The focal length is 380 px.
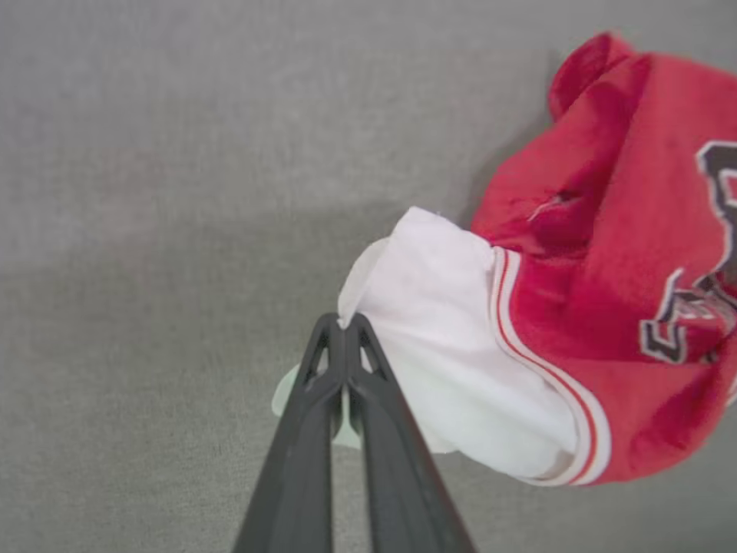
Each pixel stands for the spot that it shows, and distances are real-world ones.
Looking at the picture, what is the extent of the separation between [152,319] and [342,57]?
208 mm

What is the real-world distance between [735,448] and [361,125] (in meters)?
0.332

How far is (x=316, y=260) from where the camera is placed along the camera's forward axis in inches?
8.69

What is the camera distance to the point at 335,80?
0.247 meters

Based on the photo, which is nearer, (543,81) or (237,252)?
(237,252)

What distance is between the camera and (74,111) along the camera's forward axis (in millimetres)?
217

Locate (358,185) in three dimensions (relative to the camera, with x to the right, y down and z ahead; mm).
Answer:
(-7, -56, 233)

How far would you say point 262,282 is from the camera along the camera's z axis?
21.3 cm

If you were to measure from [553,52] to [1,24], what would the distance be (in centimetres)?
39.4

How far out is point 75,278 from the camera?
0.656 ft

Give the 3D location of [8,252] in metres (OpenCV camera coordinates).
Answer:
(-0.207, -0.014, 0.198)

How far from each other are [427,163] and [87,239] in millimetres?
210

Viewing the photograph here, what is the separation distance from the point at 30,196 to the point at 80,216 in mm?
35

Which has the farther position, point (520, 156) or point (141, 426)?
point (520, 156)

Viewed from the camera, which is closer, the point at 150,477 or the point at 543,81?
the point at 150,477

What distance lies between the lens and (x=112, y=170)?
0.700 ft

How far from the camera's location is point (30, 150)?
0.210 meters

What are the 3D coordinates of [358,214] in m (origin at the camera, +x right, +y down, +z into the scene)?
(-0.007, -0.038, 0.230)

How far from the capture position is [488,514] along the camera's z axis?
223 mm

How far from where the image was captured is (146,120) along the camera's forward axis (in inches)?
8.75

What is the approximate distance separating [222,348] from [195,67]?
18.3cm
